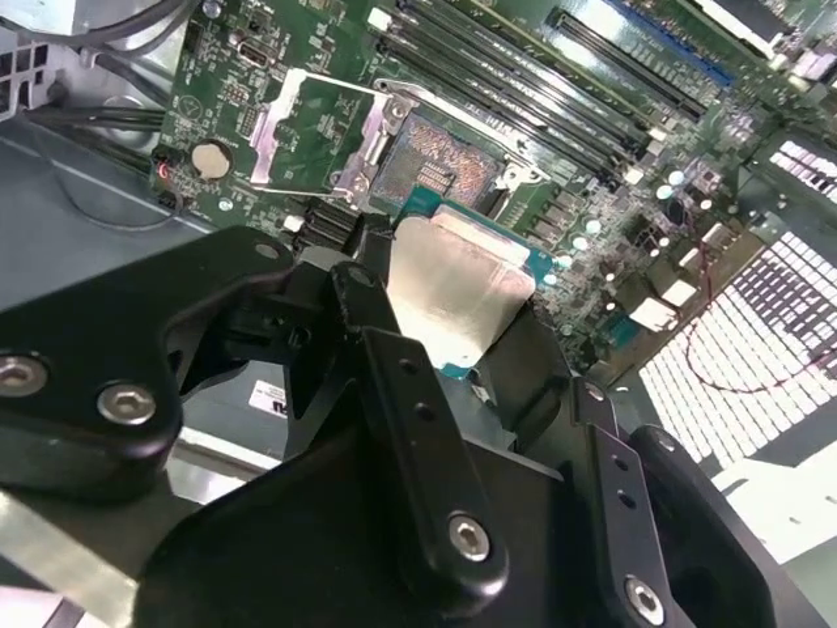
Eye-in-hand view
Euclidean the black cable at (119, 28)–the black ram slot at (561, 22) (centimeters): 18.8
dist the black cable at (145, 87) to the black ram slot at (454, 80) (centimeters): 16.8
